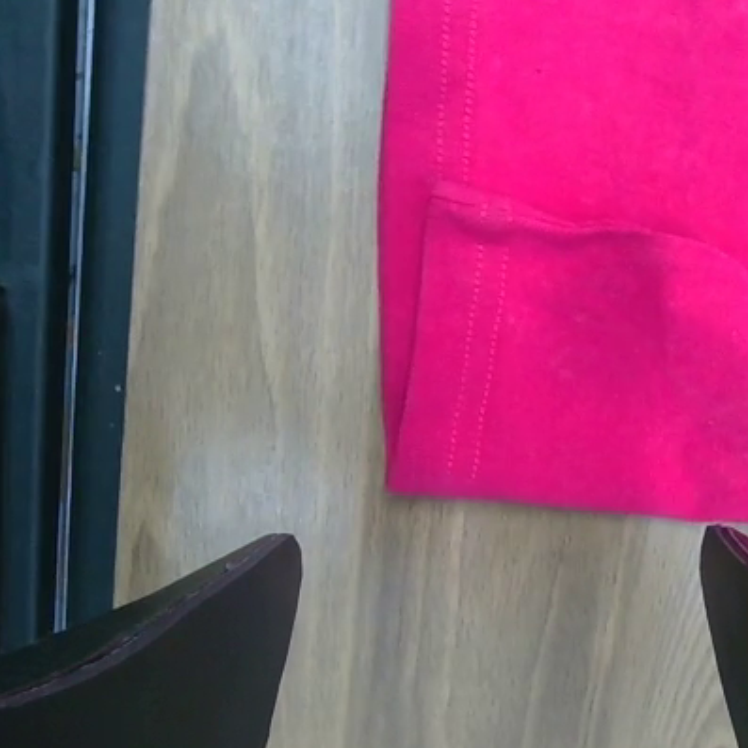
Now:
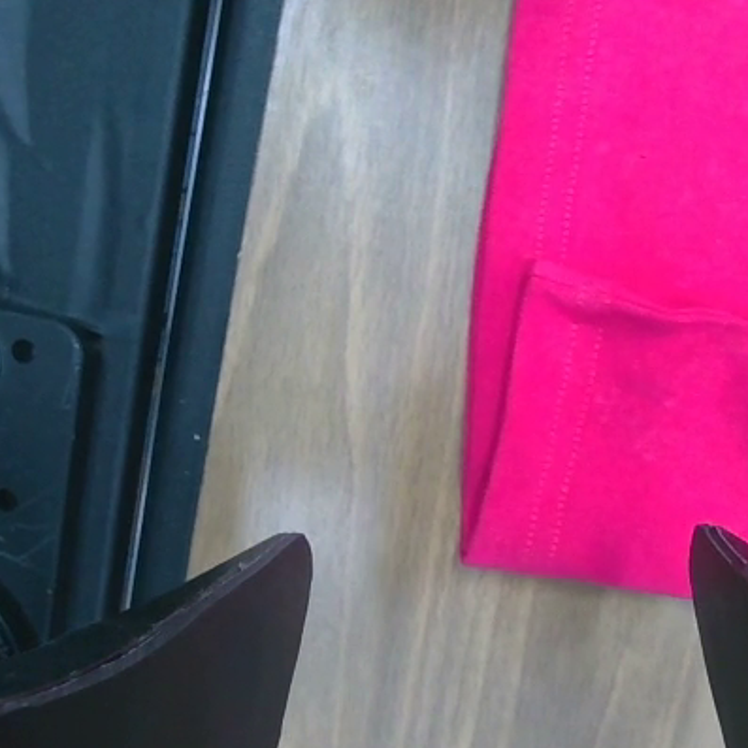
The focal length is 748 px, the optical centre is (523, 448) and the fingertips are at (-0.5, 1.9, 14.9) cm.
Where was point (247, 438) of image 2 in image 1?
[165, 383]
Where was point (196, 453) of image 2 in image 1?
[118, 403]
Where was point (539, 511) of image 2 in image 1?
[458, 434]
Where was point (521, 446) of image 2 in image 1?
[435, 371]
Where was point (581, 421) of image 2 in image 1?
[494, 342]
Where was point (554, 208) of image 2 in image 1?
[452, 128]
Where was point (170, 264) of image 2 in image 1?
[71, 215]
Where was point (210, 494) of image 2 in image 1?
[132, 442]
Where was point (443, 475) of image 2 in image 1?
[365, 407]
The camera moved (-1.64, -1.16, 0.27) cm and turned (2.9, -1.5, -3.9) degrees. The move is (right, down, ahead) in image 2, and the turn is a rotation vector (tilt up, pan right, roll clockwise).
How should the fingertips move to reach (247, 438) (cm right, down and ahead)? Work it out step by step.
Match in image 1: (165, 383)
Lens distortion: small
Without the rotation = (165, 383) rotated by (-2.9, 1.5, 3.9) degrees = (194, 398)
Shift in x = 194 - 247 = -53 px
Pixels from centre = 194 - 523 = -329 px
Depth = (focal length * move right - pixels from centre * move ahead) / shift = (748 * (-1.64) - (-329) * 0.27) / (-53) = (-1226.72 - (-88.83)) / (-53) = -1137.89 / (-53) = 21.5 cm
Right of the camera = (x - centre x) * depth / focal length = (247 - 523) * 21.5 / 748 = -7.9 cm
Down from the camera = (y - centre y) * depth / focal length = (438 - 448) * 21.5 / 748 = -0.3 cm
From the fingertips = (right, down, depth) - fingertips = (-7.9, -0.3, 21.5) - (-0.5, 1.9, 14.9) = (-7.4, -2.2, 6.6) cm
Would the fingertips close on that exact spot? no
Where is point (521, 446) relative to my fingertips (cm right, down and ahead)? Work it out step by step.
Match in image 1: (435, 371)
Lens distortion: small
Without the rotation = (435, 371) rotated by (-2.9, 1.5, 3.9) degrees = (459, 404)
Shift in x = 459 - 521 = -62 px
Pixels from centre = 459 - 523 = -64 px
Depth = (focal length * move right - pixels from centre * move ahead) / shift = (748 * (-1.64) - (-64) * 0.27) / (-62) = (-1226.72 - (-17.28)) / (-62) = -1209.44 / (-62) = 19.5 cm
Right of the camera = (x - centre x) * depth / focal length = (521 - 523) * 19.5 / 748 = -0.1 cm
Down from the camera = (y - centre y) * depth / focal length = (446 - 448) * 19.5 / 748 = -0.1 cm
From the fingertips = (right, down, depth) - fingertips = (-0.1, -0.1, 19.5) - (-0.5, 1.9, 14.9) = (0.4, -2.0, 4.6) cm
Would the fingertips close on that exact spot? no
